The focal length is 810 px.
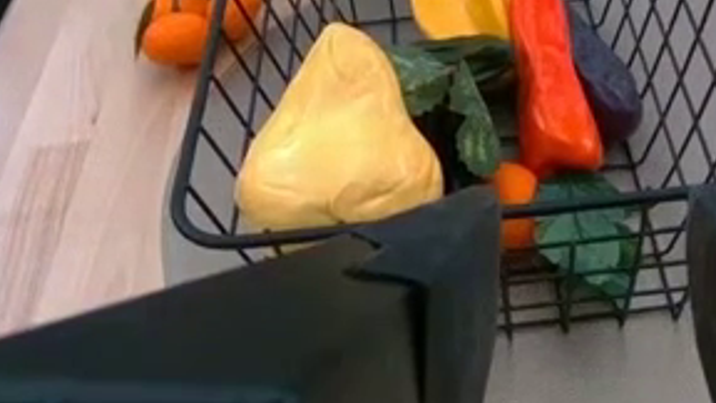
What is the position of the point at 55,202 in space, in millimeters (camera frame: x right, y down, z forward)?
(-161, -1, 477)

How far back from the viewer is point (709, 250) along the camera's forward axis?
0.289 ft

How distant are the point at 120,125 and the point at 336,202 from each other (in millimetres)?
262

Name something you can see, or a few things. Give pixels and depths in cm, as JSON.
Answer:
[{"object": "basket", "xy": [600, 200], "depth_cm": 25.2}, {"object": "orange carrot", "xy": [553, 58], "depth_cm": 37.9}]

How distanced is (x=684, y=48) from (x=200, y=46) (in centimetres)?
28.6

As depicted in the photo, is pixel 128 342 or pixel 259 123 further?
pixel 259 123

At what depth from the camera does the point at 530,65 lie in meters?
0.379

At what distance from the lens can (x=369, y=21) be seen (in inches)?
20.14

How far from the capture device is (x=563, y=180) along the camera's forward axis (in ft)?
1.234

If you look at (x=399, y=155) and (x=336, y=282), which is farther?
(x=399, y=155)

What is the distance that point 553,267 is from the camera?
1.175 feet

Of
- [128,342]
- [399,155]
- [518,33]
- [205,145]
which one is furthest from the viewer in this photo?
[205,145]

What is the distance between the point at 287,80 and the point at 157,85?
0.093 metres

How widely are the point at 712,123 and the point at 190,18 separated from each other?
30.7 cm

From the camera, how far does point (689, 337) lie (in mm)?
335

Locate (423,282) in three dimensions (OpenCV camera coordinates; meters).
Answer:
(0.005, 0.006, 0.064)

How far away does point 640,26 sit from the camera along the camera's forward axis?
0.462 m

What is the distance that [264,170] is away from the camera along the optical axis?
0.982ft
